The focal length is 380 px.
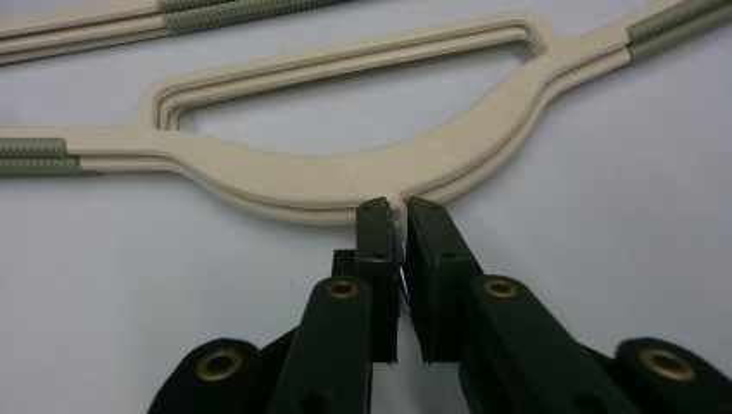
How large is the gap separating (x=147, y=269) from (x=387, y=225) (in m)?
0.082

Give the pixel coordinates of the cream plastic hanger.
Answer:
[328, 176]

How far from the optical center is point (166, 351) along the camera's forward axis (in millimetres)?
106

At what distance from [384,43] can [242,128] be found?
64 mm

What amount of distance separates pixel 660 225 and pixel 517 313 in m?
0.082

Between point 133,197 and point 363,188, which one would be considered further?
point 133,197

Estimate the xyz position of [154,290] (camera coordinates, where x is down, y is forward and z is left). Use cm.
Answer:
(2.6, 11.5, 6.5)

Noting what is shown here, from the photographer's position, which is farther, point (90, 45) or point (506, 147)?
point (90, 45)

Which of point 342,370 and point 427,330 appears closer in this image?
point 342,370

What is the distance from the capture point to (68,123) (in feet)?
0.495

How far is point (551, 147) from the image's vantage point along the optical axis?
0.112 m

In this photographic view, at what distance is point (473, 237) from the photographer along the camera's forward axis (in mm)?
102

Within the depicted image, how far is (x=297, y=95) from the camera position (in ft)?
0.487

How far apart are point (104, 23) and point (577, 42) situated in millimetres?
198

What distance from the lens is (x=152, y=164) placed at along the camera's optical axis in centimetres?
12.6

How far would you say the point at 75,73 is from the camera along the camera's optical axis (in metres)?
0.165

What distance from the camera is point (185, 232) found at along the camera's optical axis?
4.88 inches

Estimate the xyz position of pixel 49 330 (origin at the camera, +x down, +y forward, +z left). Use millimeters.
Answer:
(37, 111, 95)
